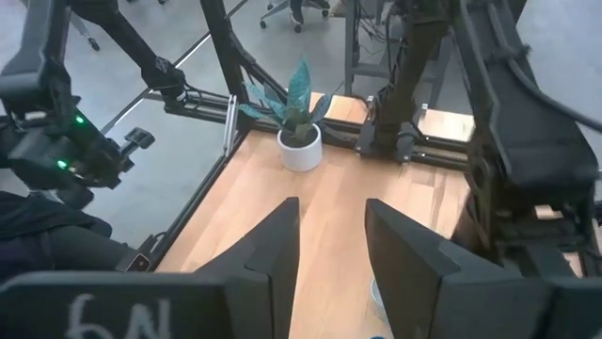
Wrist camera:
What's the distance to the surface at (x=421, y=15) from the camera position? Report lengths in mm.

369

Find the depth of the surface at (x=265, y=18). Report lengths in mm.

3352

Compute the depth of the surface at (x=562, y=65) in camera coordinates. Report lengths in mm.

2225

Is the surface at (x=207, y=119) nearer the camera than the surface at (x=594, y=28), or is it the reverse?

surface at (x=207, y=119)

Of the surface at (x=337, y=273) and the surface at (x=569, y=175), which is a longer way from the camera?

surface at (x=337, y=273)

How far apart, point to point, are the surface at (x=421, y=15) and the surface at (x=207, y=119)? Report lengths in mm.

657

